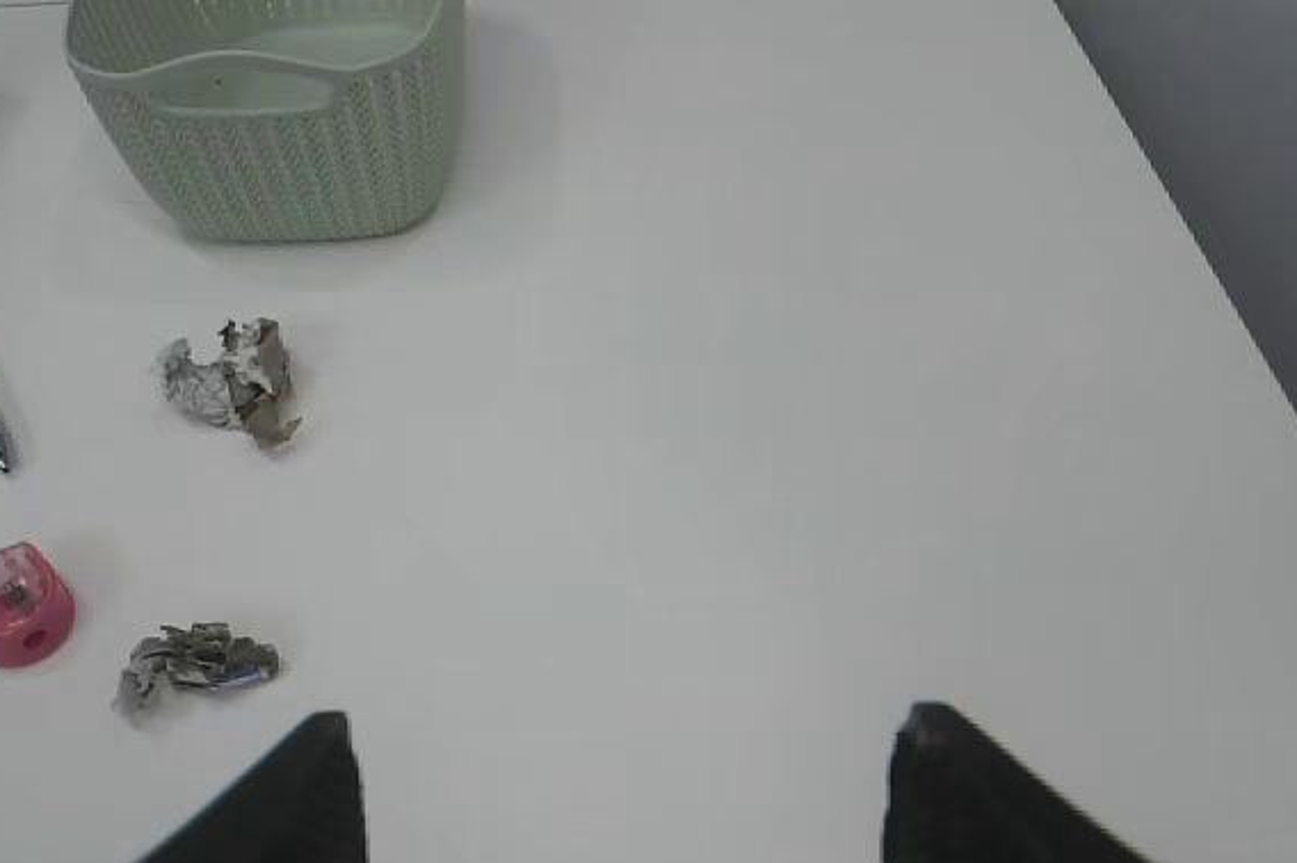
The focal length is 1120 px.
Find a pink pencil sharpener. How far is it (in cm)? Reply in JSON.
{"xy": [1, 603], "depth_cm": 37.4}
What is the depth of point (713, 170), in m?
0.539
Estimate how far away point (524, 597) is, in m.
0.395
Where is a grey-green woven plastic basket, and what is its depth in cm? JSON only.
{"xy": [272, 117], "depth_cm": 43.9}
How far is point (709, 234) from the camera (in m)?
0.512
